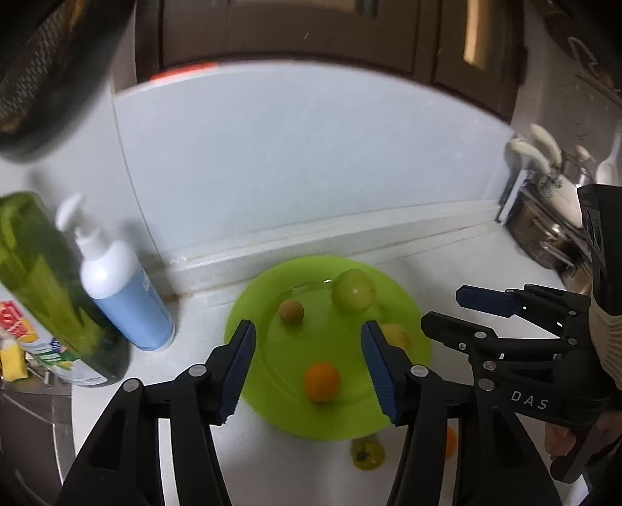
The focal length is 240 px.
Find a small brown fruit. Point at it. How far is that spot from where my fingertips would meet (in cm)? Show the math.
Where the fingertips would meet: pixel (307, 326), depth ≈ 13.1 cm
Small brown fruit: pixel (290, 310), depth ≈ 24.6 cm
Forward = object depth − fingertip depth = 24.6 − 13.1 = 11.5 cm
Right of the fingertips ≈ -1.8 cm
Down from the fingertips ≈ 1.4 cm
Total distance = √(forward² + right² + down²) = √(11.5² + (-1.8)² + 1.4²) = 11.7 cm
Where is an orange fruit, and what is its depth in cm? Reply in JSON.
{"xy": [321, 381], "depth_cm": 18.7}
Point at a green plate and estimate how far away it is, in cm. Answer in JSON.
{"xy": [268, 393], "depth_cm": 19.3}
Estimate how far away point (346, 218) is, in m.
0.32
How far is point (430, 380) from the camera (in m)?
0.07
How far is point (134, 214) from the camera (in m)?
0.20
